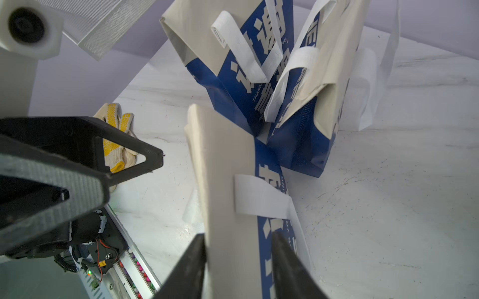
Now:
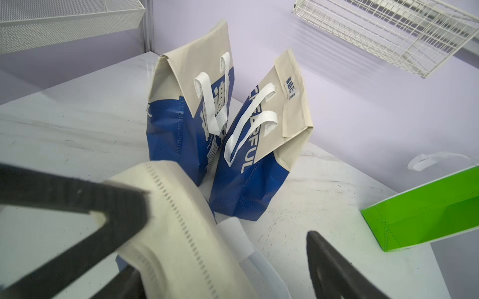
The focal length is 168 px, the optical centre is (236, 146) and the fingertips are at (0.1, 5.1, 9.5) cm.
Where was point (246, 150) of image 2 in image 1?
[286, 105]
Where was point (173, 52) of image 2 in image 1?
[170, 8]
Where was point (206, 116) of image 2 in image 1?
[241, 65]
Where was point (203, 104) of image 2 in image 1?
[232, 53]
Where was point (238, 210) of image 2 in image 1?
[294, 164]
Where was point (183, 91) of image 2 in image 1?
[196, 51]
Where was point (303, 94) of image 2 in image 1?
[353, 6]
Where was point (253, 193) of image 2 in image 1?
[304, 150]
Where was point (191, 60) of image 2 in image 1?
[199, 5]
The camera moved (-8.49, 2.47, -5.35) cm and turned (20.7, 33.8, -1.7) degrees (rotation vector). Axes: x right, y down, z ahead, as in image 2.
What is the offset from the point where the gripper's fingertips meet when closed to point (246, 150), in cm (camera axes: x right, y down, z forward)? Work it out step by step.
Match in image 1: (286, 105)
Lens distortion: small
Without the rotation = (286, 105) rotated by (-20.7, -33.8, 1.7) degrees = (183, 168)
Disparity in x = 183 - 246 = -63 px
Pixels from centre = 183 - 236 = -53 px
Depth = (focal length · move right - pixels from centre · move ahead) / disparity = (168 · (-8.49) - (-53) · (-5.35)) / (-63) = (-1426.32 - 283.55) / (-63) = -1709.87 / (-63) = 27.1 cm
Right of the camera = (x - centre x) · depth / focal length = (246 - 236) · 27.1 / 168 = 1.6 cm
Down from the camera = (y - centre y) · depth / focal length = (150 - 146) · 27.1 / 168 = 0.6 cm
Offset = (right, down, depth) - fingertips = (1.6, 0.6, 27.1) - (0.1, 5.1, 9.5) = (1.5, -4.5, 17.6) cm
Between the fingers? no
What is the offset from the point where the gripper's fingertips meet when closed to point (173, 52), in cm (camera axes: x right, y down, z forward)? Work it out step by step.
Match in image 1: (170, 8)
Lens distortion: small
Without the rotation = (170, 8) rotated by (-20.7, -33.8, 1.7) degrees = (48, 47)
Disparity in x = 48 - 173 = -125 px
Pixels from centre = 48 - 236 = -188 px
Depth = (focal length · move right - pixels from centre · move ahead) / disparity = (168 · (-8.49) - (-188) · (-5.35)) / (-125) = (-1426.32 - 1005.8) / (-125) = -2432.12 / (-125) = 19.5 cm
Right of the camera ≈ -7.4 cm
Down from the camera ≈ -10.1 cm
Offset = (right, down, depth) - fingertips = (-7.4, -10.1, 19.5) - (0.1, 5.1, 9.5) = (-7.5, -15.2, 10.0) cm
Between the fingers? no
